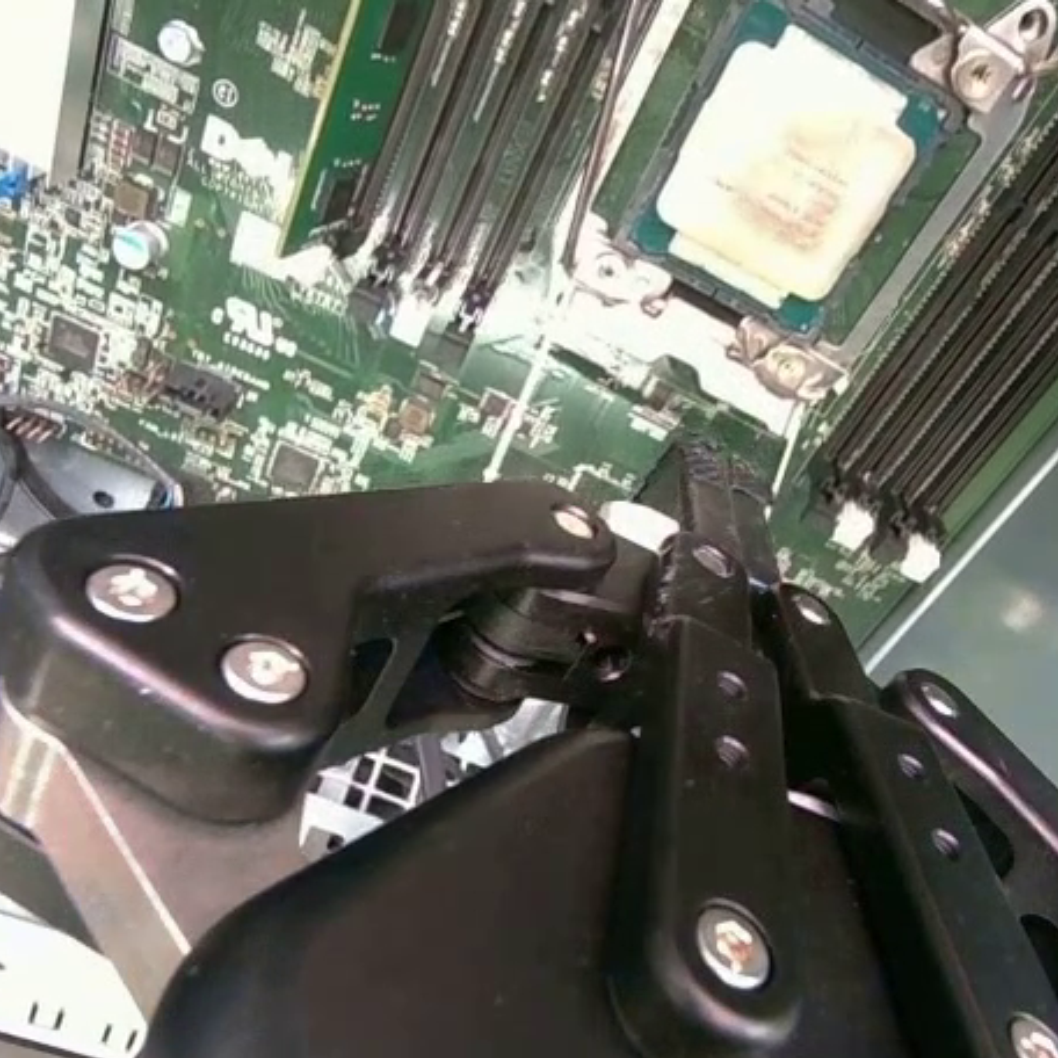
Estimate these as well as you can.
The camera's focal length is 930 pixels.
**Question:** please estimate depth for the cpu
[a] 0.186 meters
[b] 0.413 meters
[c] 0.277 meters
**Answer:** [a]

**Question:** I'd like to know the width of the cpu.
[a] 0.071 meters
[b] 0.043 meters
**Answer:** [b]

